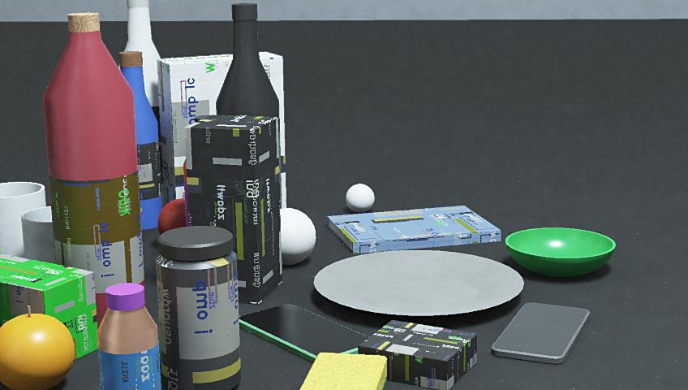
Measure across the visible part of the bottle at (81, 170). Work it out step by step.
Real size ~ 8.6 cm
Opposite edges: (48, 173), (137, 167)
Size in the image = sqrt((137 - 48)**2 + (173 - 167)**2) = 89 px
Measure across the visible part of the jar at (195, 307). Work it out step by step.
Real size ~ 6.7 cm
Opposite edges: (158, 309), (237, 306)
Size in the image = sqrt((237 - 158)**2 + (309 - 306)**2) = 79 px
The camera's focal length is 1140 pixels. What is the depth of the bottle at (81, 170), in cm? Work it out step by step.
Depth = focal length * real size / size in the image = 1140 * 8.6 / 89 = 110.2 cm
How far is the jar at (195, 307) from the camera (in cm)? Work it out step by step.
Depth = focal length * real size / size in the image = 1140 * 6.7 / 79 = 96.7 cm
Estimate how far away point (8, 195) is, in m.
1.372
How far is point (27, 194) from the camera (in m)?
1.311
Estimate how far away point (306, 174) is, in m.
1.821
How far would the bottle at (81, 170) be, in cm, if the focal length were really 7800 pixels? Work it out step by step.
Depth = focal length * real size / size in the image = 7800 * 8.6 / 89 = 753.7 cm
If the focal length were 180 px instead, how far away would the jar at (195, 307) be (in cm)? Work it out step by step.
Depth = focal length * real size / size in the image = 180 * 6.7 / 79 = 15.3 cm
